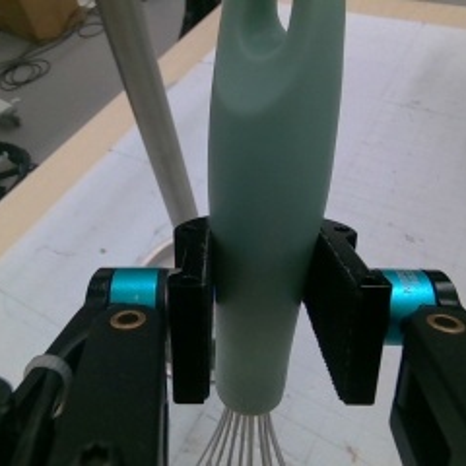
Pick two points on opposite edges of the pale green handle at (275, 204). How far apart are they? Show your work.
Real span ≈ 2.4 cm
Edge pixels: (210, 198), (322, 209)
Span in the image = √((322 - 210)² + (209 - 198)²) = 113 px
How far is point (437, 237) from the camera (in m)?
0.368
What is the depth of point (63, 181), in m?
0.480
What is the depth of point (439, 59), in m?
0.530
